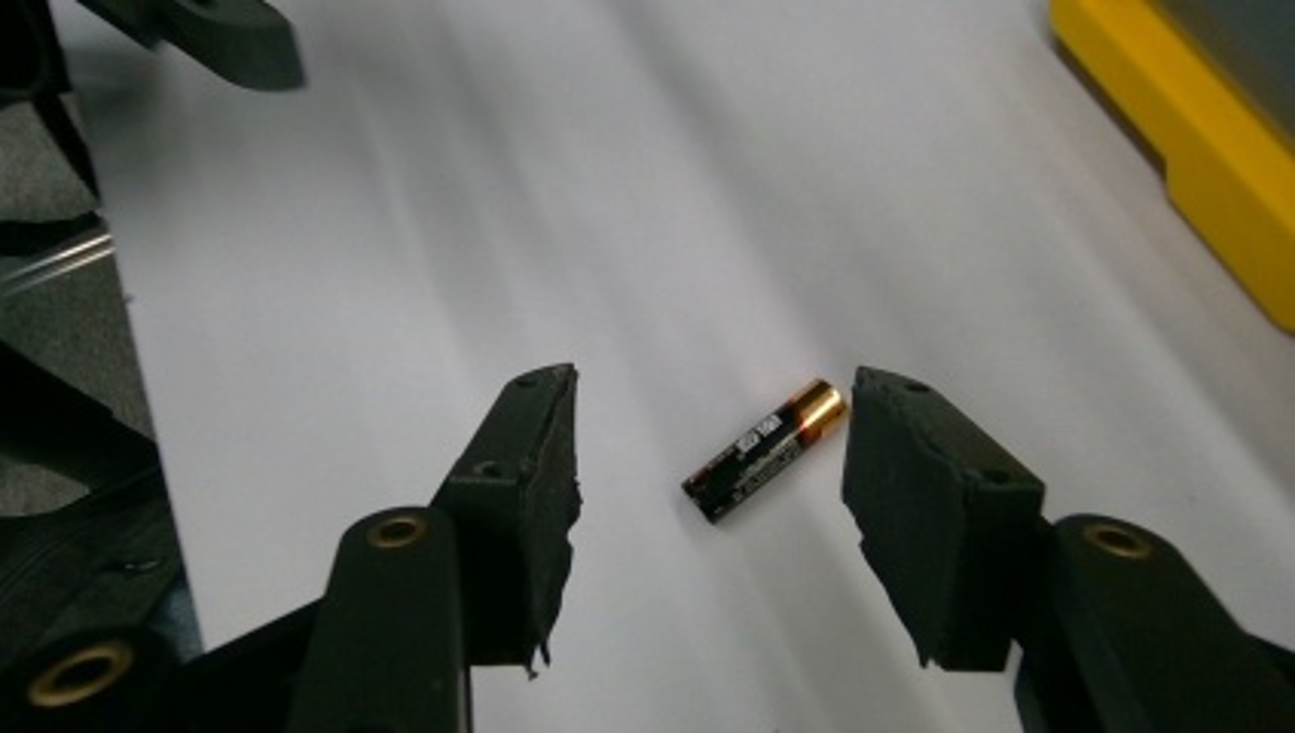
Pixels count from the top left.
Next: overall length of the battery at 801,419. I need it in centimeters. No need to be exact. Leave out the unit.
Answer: 5
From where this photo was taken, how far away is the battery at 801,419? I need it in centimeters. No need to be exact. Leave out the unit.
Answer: 18
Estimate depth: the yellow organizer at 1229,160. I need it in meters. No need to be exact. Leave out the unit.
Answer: 0.18
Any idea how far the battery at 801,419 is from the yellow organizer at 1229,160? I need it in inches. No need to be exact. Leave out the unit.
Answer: 5
